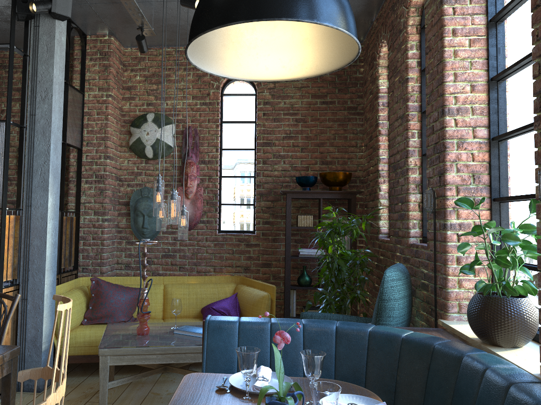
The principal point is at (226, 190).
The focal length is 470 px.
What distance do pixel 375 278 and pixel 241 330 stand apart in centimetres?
229

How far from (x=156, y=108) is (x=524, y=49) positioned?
370 cm

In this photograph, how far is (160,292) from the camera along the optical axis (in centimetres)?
471

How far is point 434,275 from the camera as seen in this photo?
276cm

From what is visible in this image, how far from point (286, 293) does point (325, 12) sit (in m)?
3.75

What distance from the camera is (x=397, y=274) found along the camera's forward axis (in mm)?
2738

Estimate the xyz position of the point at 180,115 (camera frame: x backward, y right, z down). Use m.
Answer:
(-5.20, -0.51, -0.84)

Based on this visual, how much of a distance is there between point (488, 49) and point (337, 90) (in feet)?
7.99

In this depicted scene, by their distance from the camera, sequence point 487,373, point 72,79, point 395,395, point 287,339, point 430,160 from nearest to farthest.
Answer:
point 287,339 → point 487,373 → point 395,395 → point 430,160 → point 72,79

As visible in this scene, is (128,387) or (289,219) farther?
(289,219)

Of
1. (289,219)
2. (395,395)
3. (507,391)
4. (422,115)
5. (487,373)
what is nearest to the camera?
(507,391)

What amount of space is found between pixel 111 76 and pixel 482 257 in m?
3.88

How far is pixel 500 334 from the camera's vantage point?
2009mm

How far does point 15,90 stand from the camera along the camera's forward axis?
5410 millimetres

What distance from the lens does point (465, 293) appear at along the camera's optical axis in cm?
259

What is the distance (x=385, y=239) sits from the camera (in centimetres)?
405

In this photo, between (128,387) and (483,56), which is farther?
(128,387)

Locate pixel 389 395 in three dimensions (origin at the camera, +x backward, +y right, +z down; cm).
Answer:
(-219, 77, 97)

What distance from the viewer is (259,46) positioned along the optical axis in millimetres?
1667

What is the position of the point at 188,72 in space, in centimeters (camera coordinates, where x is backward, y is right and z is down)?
(-524, -43, -133)

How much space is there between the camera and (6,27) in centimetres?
483

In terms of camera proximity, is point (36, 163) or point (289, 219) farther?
point (289, 219)

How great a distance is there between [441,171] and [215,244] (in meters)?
2.84
